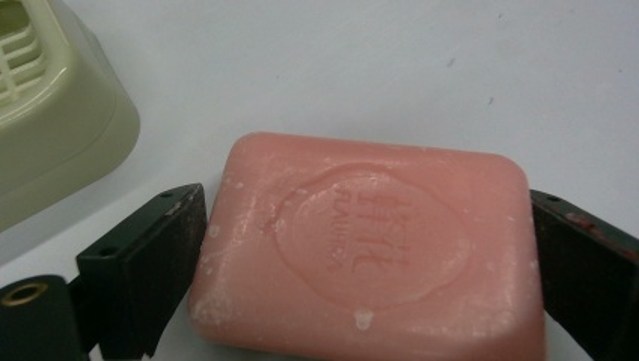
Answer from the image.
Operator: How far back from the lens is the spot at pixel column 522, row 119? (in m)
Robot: 0.117
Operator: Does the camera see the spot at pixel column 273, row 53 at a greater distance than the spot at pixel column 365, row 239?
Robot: yes
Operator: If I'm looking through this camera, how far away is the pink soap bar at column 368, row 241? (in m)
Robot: 0.069
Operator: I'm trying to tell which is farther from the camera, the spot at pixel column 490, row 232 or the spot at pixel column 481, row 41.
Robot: spot at pixel column 481, row 41
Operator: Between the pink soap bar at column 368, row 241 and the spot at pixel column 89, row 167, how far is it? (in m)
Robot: 0.094
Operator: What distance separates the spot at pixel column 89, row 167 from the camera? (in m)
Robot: 0.106
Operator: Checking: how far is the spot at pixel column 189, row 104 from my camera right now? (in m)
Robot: 0.123
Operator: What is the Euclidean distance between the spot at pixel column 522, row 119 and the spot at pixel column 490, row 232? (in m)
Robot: 0.069
